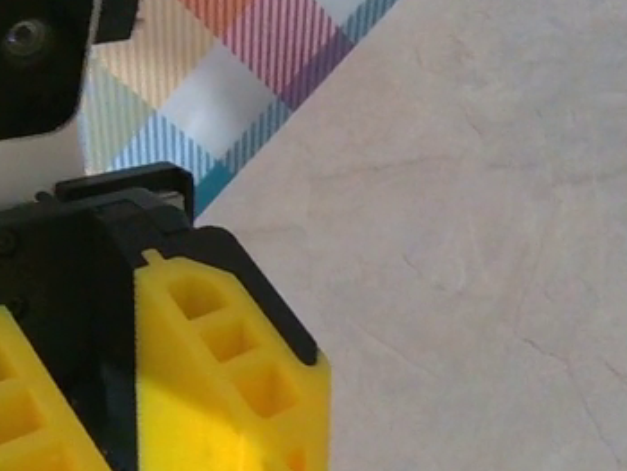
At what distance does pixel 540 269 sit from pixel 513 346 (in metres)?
0.05

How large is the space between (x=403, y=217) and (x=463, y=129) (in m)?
0.07

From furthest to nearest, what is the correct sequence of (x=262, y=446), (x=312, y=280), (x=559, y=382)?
(x=312, y=280), (x=559, y=382), (x=262, y=446)

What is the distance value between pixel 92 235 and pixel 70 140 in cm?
2.1

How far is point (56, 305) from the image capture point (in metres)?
0.15

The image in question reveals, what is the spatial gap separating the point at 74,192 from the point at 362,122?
0.45 metres

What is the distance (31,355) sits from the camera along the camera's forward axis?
113 mm

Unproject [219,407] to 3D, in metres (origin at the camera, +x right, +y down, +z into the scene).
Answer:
(-0.017, 0.030, 0.122)

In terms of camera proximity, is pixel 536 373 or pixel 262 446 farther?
pixel 536 373

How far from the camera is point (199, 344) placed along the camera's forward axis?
12.8 centimetres

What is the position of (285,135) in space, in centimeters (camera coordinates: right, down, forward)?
(-2.7, -9.0, 65.2)

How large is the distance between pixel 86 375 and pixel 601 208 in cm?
33.7

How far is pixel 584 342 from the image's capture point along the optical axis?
38.0 cm

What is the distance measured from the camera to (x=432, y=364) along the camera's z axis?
427mm

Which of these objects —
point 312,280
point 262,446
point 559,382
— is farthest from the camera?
point 312,280

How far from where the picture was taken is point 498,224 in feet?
1.49

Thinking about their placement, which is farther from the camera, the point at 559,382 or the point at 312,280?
the point at 312,280

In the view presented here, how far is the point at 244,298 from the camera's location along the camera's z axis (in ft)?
0.46

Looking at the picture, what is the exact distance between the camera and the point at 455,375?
41.4 cm

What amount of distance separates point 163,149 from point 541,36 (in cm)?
35.3

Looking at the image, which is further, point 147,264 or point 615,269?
point 615,269

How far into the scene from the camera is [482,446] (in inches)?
15.01

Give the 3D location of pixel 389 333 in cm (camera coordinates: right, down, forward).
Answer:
(4.8, 6.4, 46.0)
